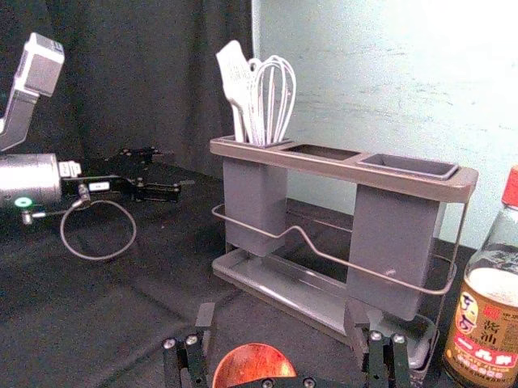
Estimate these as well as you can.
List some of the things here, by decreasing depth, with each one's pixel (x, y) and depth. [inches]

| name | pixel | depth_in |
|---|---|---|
| white spatula | [235, 69] | 12.0 |
| red wooden bowl | [248, 362] | 9.5 |
| gray utensil holder rack | [401, 200] | 8.9 |
| soy sauce bottle | [481, 351] | 8.9 |

